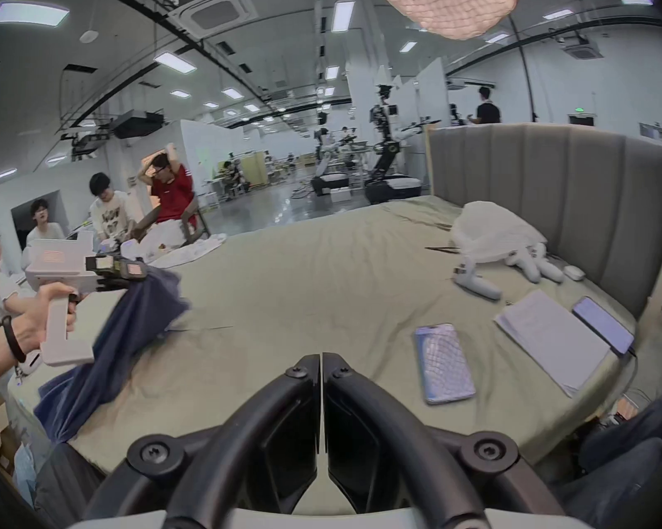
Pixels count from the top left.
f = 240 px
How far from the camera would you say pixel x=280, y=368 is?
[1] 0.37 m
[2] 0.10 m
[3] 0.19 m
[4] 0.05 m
[1]
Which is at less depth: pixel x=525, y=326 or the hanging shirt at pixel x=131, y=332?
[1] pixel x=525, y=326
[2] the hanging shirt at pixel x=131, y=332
[1]
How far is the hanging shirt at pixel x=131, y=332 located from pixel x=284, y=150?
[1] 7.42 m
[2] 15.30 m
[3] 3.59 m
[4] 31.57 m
[1]
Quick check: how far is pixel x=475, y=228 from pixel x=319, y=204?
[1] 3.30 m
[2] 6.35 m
[1]
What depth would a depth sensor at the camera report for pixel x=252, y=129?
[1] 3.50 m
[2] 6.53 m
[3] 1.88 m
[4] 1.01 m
[2]
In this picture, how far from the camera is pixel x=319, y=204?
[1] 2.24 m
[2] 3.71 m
[2]
